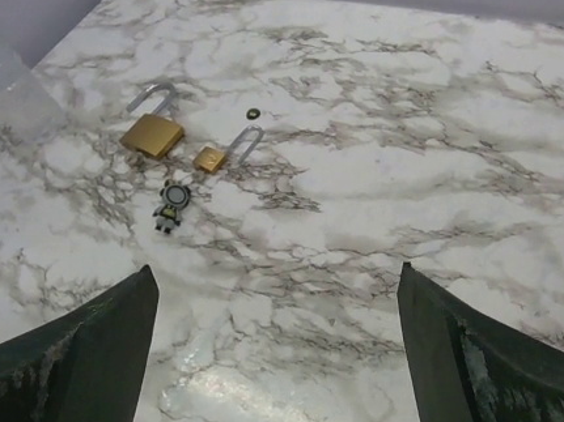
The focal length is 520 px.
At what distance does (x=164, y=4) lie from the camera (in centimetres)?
82.0

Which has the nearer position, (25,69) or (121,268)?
(121,268)

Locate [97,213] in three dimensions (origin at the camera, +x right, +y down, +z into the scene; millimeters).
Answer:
(-208, 3, 584)

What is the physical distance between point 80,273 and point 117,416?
1.493 feet

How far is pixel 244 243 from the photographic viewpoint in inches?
20.06

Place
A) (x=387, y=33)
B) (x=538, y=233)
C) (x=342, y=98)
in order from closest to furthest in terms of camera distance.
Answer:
1. (x=538, y=233)
2. (x=342, y=98)
3. (x=387, y=33)

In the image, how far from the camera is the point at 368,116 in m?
0.568

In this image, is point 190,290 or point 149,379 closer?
point 149,379

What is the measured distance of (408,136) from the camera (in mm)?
537

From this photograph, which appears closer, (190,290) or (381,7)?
(190,290)

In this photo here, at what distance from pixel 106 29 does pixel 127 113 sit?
0.729 ft

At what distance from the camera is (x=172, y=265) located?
1.689 ft

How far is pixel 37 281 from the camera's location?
548 mm

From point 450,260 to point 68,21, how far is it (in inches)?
29.73

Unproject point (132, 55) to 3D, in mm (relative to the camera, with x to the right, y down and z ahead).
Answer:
(-217, -227, 754)

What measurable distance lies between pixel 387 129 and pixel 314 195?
111mm

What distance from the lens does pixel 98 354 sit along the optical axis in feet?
0.353

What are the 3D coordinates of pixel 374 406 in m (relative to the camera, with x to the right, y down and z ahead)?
(0.071, 0.151, 0.390)

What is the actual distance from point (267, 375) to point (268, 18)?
1.662 ft

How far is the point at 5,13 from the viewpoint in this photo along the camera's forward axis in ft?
2.562

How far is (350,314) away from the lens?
0.439 metres

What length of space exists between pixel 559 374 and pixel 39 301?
0.546 meters

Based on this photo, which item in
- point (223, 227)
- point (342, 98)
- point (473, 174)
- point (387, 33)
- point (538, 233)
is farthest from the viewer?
point (387, 33)
